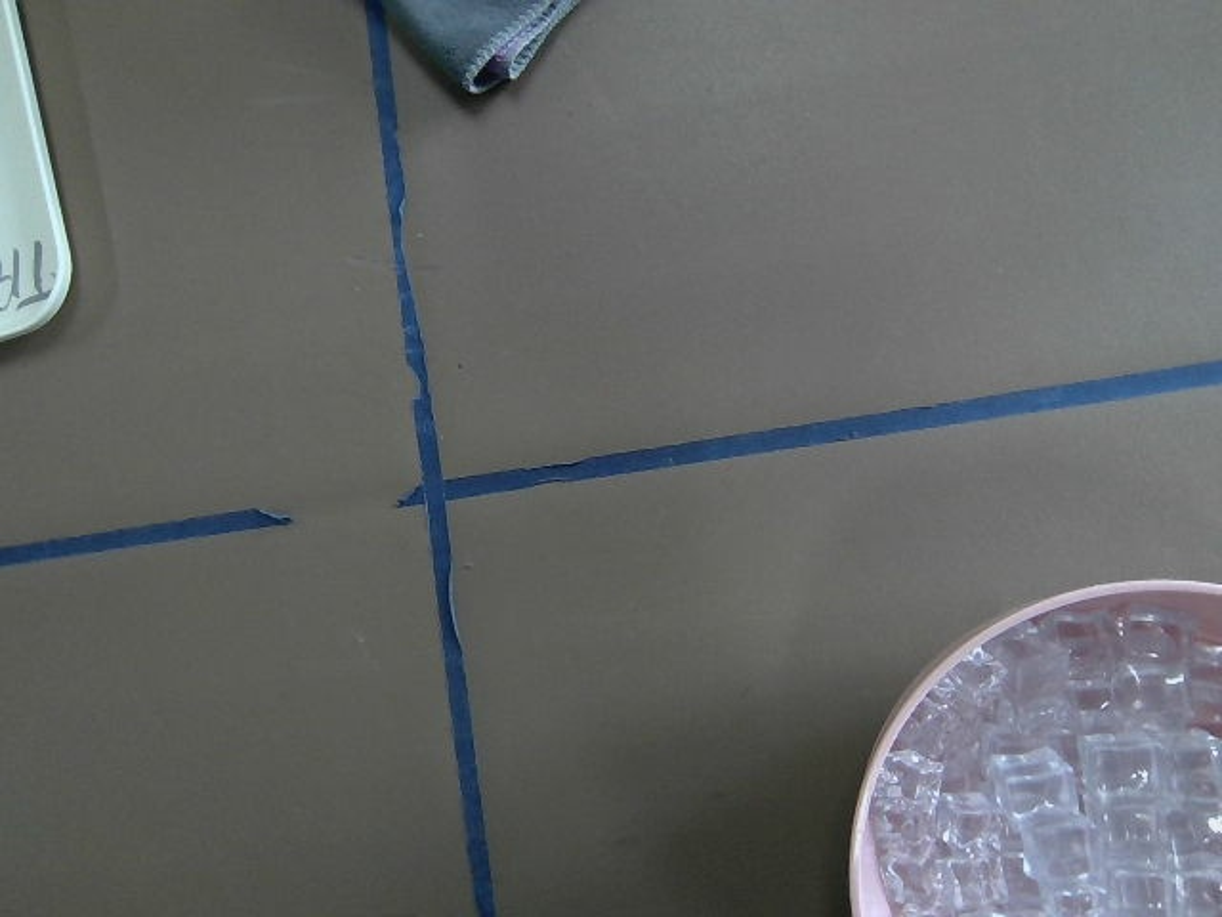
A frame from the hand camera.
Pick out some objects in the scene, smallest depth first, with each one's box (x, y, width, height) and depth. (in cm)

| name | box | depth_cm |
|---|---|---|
| clear ice cube | [1094, 799, 75, 68] | 32.3 |
| clear ice cube | [1079, 734, 86, 63] | 32.5 |
| clear ice cube | [1111, 663, 80, 67] | 32.6 |
| clear ice cube | [1115, 604, 80, 65] | 32.7 |
| clear ice cube | [1067, 672, 50, 62] | 32.8 |
| clear ice cube | [1022, 814, 70, 78] | 32.8 |
| clear ice cube | [1041, 609, 74, 71] | 33.0 |
| clear ice cube | [989, 747, 90, 74] | 33.0 |
| clear ice cube | [945, 852, 61, 57] | 33.5 |
| clear ice cube | [938, 793, 64, 63] | 33.6 |
| clear ice cube | [880, 854, 67, 61] | 34.1 |
| white plastic tray | [0, 0, 71, 342] | 45.9 |

